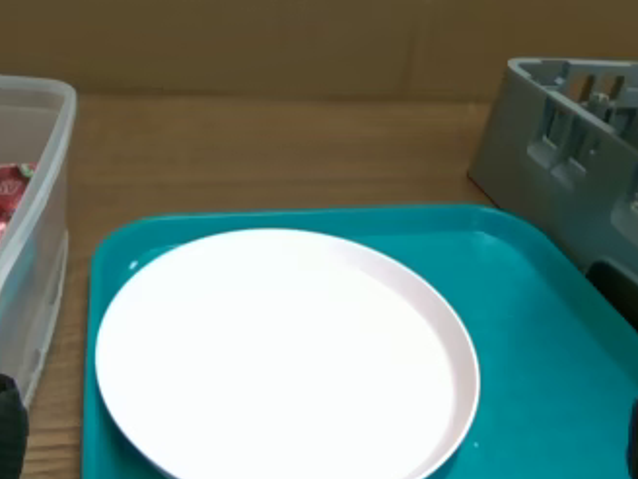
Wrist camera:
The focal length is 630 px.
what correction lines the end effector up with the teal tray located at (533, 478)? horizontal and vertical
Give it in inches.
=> 3.7 in right and 6.9 in down
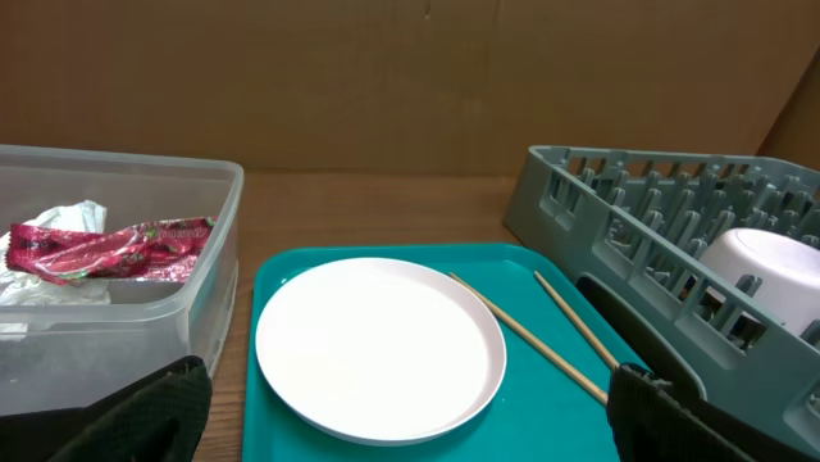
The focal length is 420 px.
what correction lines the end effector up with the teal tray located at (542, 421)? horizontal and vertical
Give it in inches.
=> 3.7 in right and 6.9 in down
